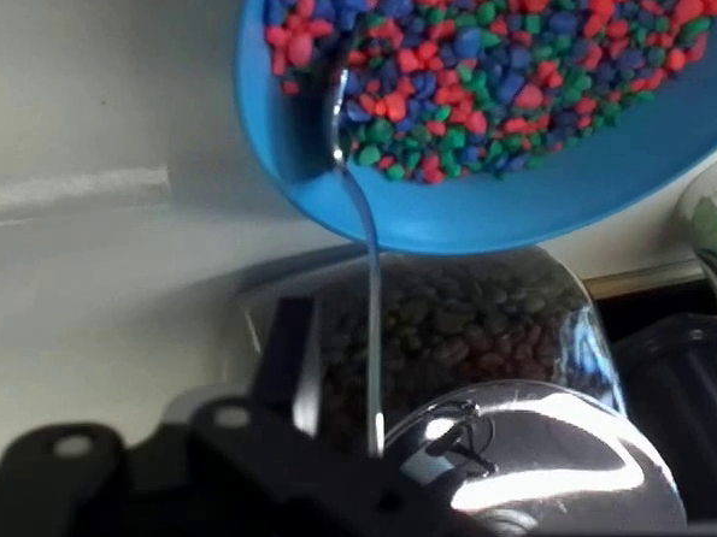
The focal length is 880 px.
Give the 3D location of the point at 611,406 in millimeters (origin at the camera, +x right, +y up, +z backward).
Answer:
(89, -49, -312)

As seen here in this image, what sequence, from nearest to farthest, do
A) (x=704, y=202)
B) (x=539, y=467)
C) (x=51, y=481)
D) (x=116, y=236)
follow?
1. (x=51, y=481)
2. (x=539, y=467)
3. (x=116, y=236)
4. (x=704, y=202)

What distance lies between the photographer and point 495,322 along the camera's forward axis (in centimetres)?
31.8

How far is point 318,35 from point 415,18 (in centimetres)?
3.0

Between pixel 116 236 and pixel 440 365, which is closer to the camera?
pixel 440 365

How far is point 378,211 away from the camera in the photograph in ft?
0.902

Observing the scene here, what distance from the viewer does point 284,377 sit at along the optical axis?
12.9 centimetres

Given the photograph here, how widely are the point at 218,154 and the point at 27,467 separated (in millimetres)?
225

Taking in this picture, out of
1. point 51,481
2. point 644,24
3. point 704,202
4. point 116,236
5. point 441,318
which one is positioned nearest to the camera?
point 51,481

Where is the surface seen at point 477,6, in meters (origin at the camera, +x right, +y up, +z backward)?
(0.035, 0.077, -0.258)

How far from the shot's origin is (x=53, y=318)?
0.368m

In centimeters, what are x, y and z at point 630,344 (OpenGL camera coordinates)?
(13.7, -3.8, -44.3)

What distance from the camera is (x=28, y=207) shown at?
31.6cm

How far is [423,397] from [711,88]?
0.139 m

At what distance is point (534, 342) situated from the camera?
12.44 inches

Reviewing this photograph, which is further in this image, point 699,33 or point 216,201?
point 216,201

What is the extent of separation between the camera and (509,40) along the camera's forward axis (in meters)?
0.265

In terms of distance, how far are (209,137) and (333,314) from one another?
0.078 metres

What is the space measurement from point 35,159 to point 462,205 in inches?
5.65

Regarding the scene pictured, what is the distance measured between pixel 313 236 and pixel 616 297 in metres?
0.179

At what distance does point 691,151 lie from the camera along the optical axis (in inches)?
11.32

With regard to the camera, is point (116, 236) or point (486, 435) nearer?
point (486, 435)

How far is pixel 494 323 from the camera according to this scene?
31.8 cm
